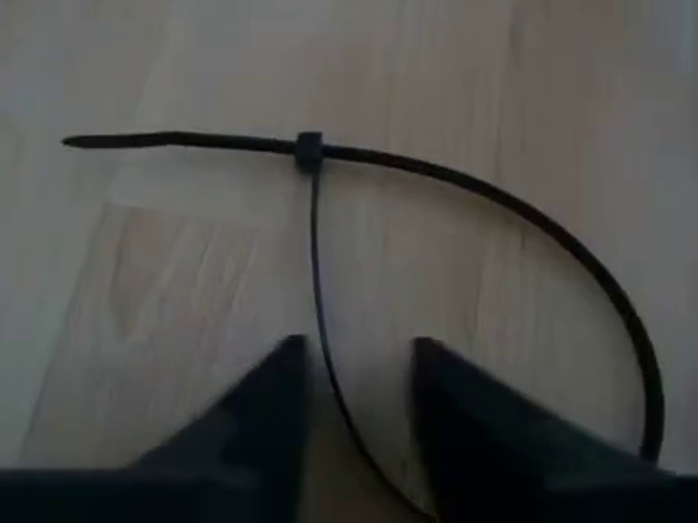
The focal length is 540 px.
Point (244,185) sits 0.108 m from the camera.
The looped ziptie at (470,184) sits 0.108 m from the camera.
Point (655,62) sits 0.118 m from the camera.
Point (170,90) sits 0.112 m from the camera.
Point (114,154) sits 0.109 m from the camera.
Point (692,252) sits 0.108 m from the camera.
